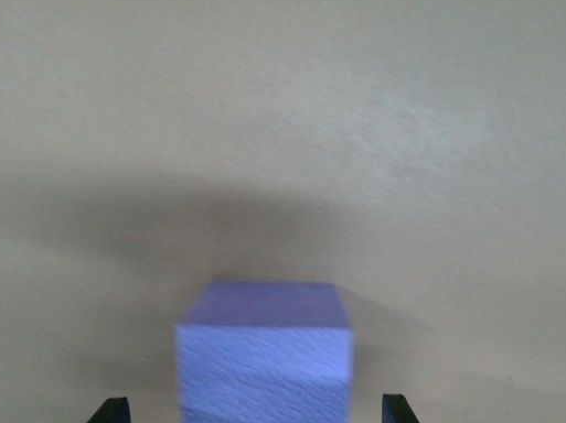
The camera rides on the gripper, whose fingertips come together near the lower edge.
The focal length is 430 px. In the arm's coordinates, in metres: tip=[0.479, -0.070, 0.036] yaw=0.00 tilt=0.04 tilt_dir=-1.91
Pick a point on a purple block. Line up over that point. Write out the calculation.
Purple block: pixel (266, 380)
Spot straight below the gripper: (257, 404)
Gap right in the picture ≈ 0.004 m
Gap up in the picture ≈ 0.018 m
Picture right, in the arm's axes = (cos(yaw), sin(yaw)) = (cos(0.00), sin(0.00)) = (1.000, 0.000)
Picture up, in the arm's axes = (-sin(yaw), cos(yaw)) = (0.000, 1.000)
Move = gap right × picture right + gap up × picture up = 0.004 × (1.000, 0.000) + 0.018 × (0.000, 1.000) = (0.004, 0.018) m
New position = tip + move = (0.479, -0.070) + (0.004, 0.018) = (0.483, -0.052) m
Distance to move = √(0.004² + 0.018²) = 0.018 m
Already lined up (within 0.02 m)? 0.018 < 0.02, so yes
